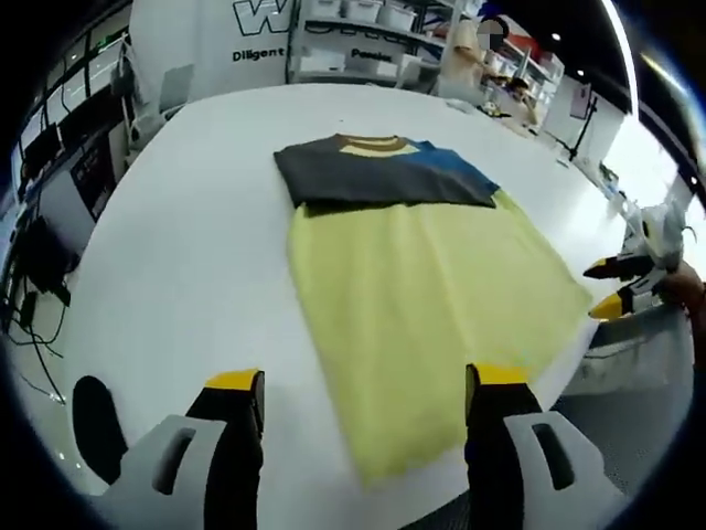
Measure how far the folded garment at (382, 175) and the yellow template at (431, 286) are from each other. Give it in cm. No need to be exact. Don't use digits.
seventeen centimetres

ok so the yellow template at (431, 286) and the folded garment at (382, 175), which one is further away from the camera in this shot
the folded garment

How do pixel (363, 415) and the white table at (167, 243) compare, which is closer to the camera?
pixel (363, 415)

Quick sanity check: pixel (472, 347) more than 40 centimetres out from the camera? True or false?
false

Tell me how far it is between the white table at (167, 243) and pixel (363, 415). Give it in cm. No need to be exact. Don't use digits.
twenty-five centimetres

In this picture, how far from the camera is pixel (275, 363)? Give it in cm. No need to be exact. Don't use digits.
fourteen centimetres

